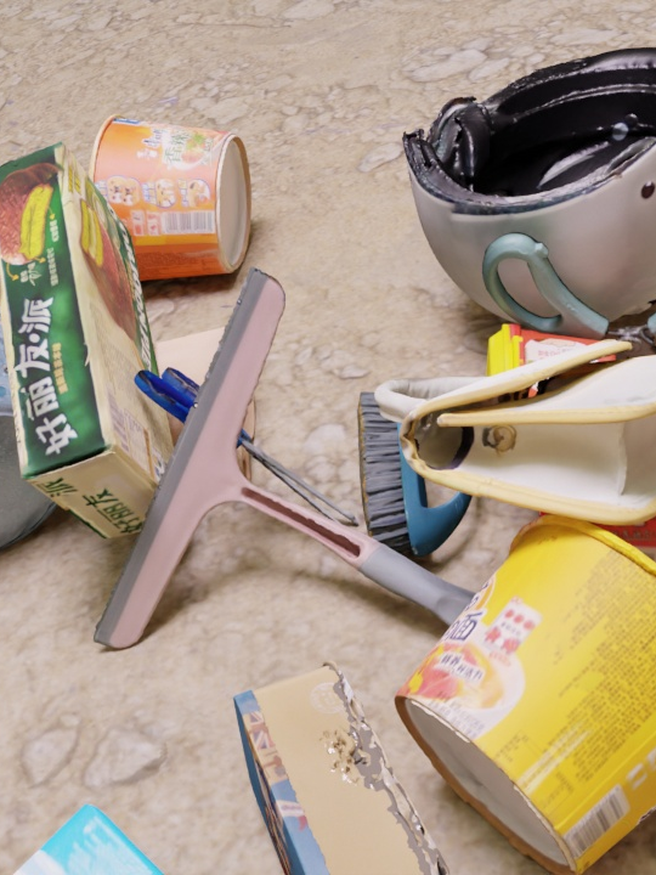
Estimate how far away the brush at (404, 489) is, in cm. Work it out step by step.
Edges: (358, 400), (466, 512)
Physical span across the line of sight ≈ 9.8 cm
Span in the image = √((466 - 358)² + (512 - 400)²) = 156 px
Focal length ≈ 1110 px
Depth = focal length · physical span / span in the image = 1110 · 9.8 / 156 = 69.7 cm
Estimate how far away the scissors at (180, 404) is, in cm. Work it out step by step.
Edges: (144, 370), (342, 522)
Physical span across the line of sight ≈ 15.7 cm
Span in the image = √((342 - 144)² + (522 - 370)²) = 250 px
Depth = focal length · physical span / span in the image = 1110 · 15.7 / 250 = 69.7 cm
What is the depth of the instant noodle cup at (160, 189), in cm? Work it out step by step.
Edges: (169, 124), (169, 279)
Physical span across the line of sight ≈ 13.7 cm
Span in the image = 279 - 124 = 155 px
Depth = focal length · physical span / span in the image = 1110 · 13.7 / 155 = 98.1 cm
